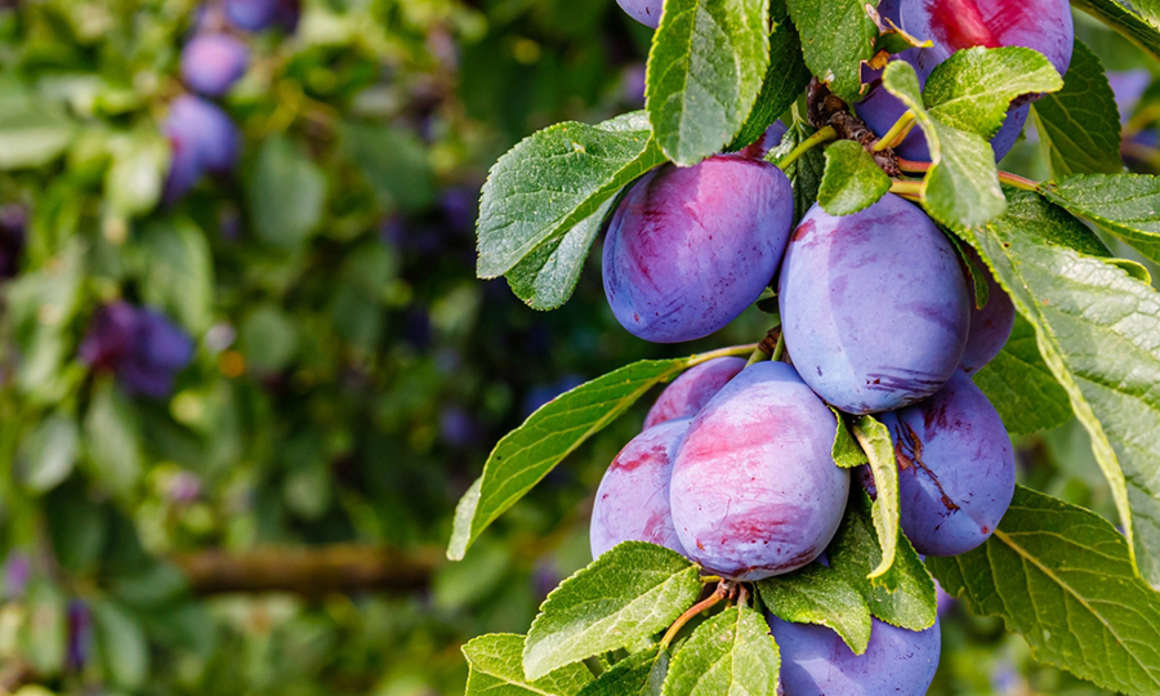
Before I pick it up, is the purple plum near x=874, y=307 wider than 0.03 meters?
Yes.

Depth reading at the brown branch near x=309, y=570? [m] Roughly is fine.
1.11 meters.

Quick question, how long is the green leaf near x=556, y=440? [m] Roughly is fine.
0.09 meters.

